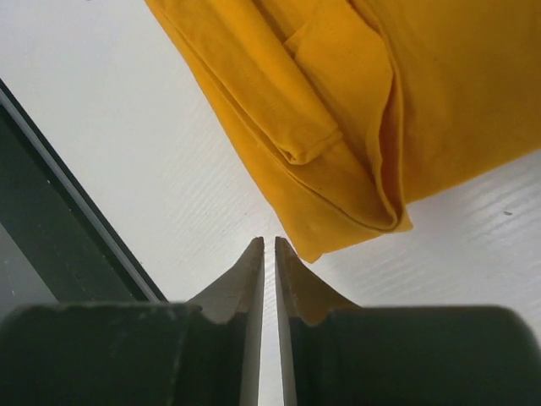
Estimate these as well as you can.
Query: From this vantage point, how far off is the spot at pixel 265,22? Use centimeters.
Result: 17.1
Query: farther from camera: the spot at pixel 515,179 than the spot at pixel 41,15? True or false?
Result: false
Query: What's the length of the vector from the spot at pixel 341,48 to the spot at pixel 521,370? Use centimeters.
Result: 15.9
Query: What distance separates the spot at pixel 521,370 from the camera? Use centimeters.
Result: 2.9
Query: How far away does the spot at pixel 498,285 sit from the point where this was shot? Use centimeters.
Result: 17.2
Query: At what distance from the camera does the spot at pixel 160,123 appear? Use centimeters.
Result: 24.2
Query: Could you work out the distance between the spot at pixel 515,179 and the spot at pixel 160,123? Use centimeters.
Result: 22.1
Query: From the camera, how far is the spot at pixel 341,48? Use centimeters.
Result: 15.9
